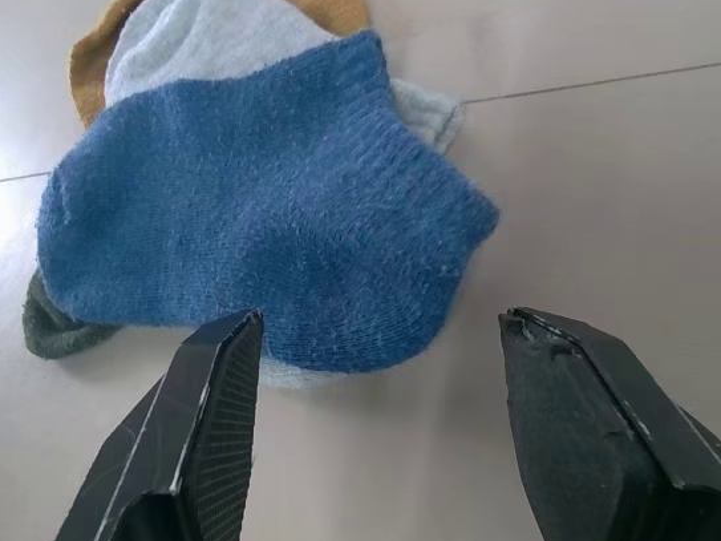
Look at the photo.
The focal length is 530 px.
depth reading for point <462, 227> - 11.1 cm.
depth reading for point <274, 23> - 18.7 cm.
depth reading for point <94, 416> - 19.1 cm.
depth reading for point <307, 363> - 11.9 cm.
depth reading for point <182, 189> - 16.4 cm.
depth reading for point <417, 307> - 11.0 cm.
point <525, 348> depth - 9.0 cm.
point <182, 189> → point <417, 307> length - 9.3 cm.
